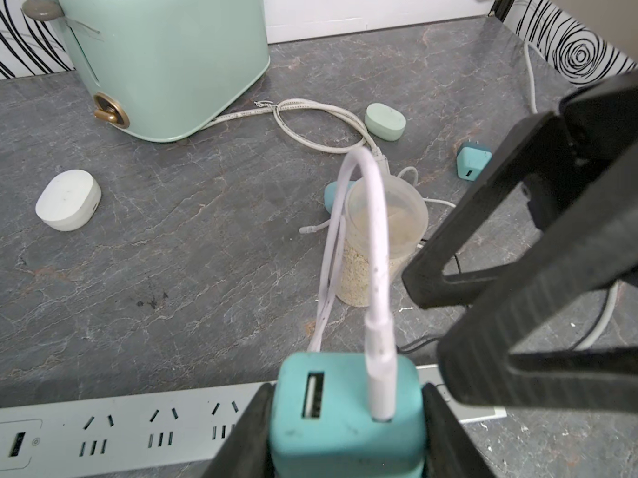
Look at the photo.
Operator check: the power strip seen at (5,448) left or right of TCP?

Left.

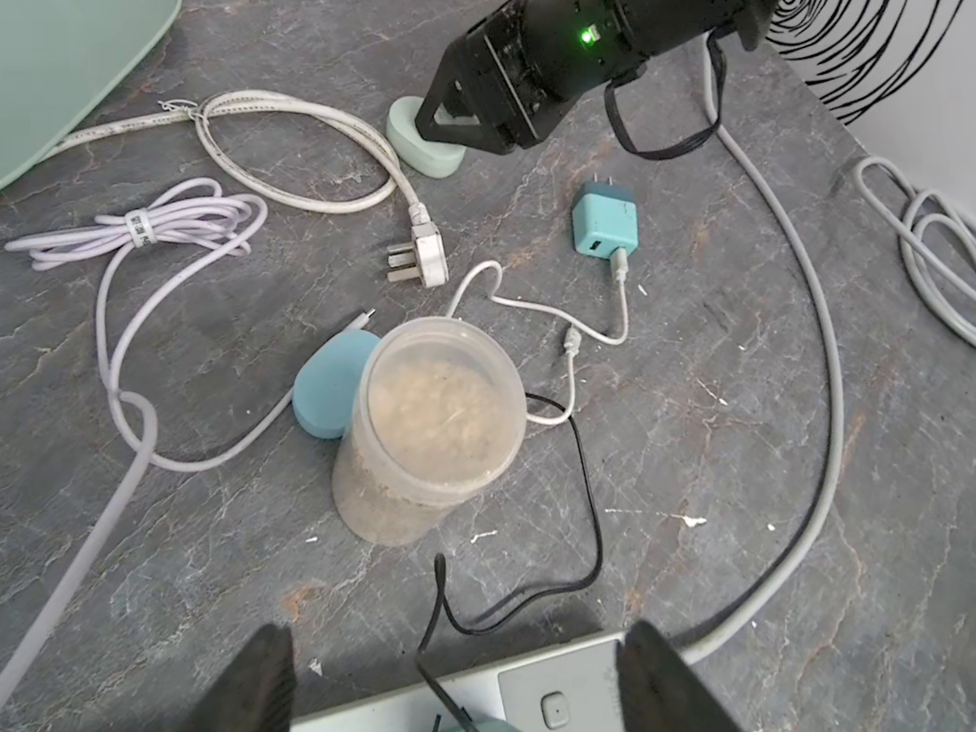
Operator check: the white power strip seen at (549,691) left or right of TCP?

Right.

